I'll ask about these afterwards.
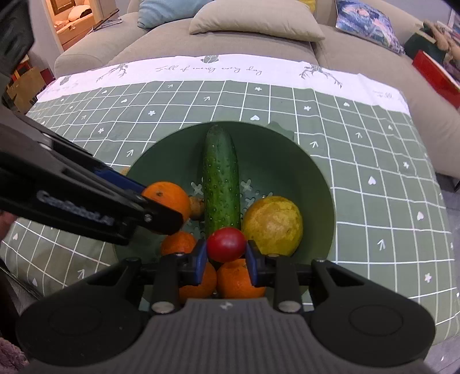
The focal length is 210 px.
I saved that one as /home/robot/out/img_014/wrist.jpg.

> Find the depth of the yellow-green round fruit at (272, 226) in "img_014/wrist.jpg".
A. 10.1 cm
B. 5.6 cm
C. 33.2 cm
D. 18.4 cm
D
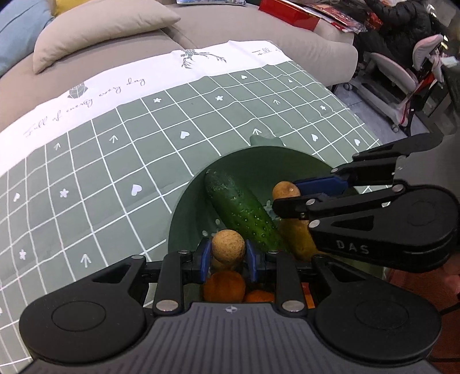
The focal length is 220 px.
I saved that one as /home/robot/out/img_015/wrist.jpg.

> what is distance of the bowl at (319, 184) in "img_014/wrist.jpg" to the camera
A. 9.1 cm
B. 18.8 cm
B
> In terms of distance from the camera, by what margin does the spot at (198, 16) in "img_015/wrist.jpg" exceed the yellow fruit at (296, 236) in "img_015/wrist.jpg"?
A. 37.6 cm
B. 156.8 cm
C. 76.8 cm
A
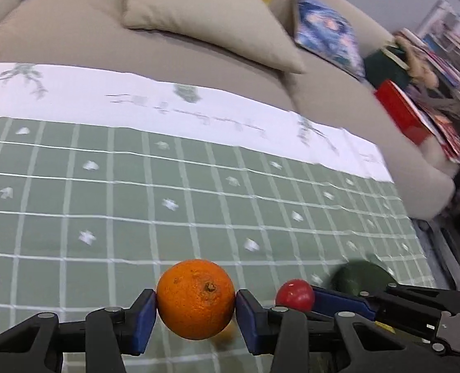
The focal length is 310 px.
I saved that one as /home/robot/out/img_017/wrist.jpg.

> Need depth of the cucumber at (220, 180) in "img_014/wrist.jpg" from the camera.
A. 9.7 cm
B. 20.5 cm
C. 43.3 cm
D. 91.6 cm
B
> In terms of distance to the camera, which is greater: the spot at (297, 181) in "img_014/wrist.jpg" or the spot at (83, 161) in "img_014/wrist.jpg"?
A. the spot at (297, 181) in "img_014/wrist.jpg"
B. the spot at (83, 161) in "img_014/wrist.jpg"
A
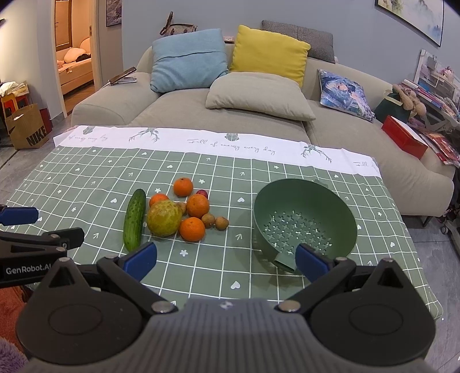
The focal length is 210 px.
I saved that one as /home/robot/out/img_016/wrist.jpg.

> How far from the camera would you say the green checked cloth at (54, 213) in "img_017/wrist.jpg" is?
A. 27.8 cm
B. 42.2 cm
A
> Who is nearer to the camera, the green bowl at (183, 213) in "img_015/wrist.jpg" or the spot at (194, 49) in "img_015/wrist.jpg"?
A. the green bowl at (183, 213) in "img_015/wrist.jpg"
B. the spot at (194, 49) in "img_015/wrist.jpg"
A
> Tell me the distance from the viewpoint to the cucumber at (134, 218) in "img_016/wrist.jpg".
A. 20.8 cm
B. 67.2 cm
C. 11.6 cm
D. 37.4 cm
D
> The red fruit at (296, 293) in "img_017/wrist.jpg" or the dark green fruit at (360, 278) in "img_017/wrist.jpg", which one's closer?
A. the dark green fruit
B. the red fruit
B
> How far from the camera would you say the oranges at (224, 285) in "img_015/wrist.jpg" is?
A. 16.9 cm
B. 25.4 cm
A
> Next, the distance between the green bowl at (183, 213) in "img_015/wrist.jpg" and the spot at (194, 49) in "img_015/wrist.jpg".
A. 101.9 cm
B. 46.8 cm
B
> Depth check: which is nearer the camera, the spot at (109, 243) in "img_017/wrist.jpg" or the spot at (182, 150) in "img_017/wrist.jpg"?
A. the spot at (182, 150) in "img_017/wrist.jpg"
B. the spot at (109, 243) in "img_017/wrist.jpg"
B
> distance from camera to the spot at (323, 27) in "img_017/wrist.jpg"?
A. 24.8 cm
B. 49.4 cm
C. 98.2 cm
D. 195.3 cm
C
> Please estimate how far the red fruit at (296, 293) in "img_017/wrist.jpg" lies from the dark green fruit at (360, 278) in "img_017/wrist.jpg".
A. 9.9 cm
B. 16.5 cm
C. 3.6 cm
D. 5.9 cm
B
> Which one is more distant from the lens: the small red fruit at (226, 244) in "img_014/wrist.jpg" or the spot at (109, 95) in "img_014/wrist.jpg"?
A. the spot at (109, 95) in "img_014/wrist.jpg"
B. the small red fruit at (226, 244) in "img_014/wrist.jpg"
A
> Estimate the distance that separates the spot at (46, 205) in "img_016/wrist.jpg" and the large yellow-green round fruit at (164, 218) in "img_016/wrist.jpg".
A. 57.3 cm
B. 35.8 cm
B
